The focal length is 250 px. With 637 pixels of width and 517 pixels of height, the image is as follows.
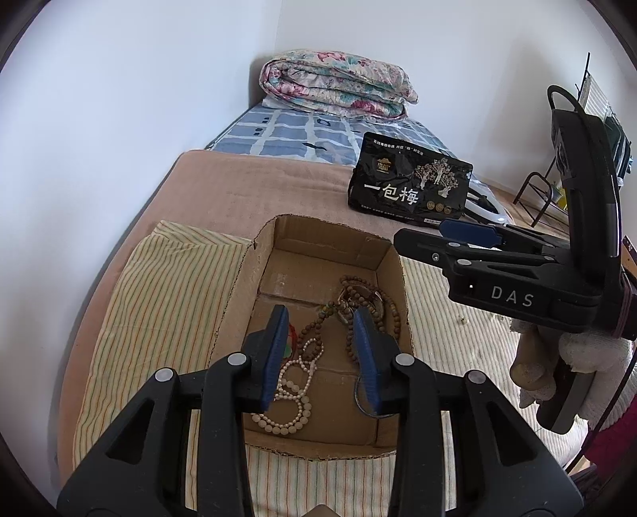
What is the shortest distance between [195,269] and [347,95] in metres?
1.043

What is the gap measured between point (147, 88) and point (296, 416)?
53.1 centimetres

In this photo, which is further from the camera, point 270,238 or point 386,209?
point 386,209

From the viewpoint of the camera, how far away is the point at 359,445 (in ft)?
0.602

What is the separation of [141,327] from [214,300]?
3.99 inches

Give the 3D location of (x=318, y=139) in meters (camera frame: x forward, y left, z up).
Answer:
(0.720, 0.004, 0.352)

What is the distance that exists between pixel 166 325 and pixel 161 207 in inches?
9.40

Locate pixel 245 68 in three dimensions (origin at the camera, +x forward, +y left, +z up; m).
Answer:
(0.754, 0.300, 0.736)

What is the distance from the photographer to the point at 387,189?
432mm

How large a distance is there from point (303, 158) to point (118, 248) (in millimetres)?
479

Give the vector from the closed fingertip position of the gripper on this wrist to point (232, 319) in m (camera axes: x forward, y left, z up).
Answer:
(0.086, 0.082, -0.031)

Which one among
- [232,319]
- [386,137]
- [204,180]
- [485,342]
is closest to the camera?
[232,319]

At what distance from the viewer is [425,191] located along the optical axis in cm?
43.5

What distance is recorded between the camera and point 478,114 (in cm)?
133.5

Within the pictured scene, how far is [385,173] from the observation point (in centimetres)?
42.0

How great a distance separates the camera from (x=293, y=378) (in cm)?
22.5

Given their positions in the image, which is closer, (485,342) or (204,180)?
(485,342)

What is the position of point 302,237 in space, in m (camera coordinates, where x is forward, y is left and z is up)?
(0.330, 0.023, 0.018)

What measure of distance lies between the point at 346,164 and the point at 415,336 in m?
0.475

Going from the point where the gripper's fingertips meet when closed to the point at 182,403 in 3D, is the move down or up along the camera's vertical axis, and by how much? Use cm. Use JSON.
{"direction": "down", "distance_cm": 1.7}

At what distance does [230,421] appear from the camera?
0.165 feet

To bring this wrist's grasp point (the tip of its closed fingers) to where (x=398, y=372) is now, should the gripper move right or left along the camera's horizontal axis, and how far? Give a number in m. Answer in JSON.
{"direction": "right", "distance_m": 0.027}

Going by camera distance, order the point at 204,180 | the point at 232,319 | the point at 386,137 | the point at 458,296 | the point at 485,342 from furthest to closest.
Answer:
the point at 204,180 > the point at 386,137 > the point at 485,342 > the point at 232,319 > the point at 458,296

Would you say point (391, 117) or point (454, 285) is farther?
point (391, 117)

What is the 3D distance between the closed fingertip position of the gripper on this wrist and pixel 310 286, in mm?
181

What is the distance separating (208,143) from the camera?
0.641 metres

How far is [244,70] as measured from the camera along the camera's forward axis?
0.759m
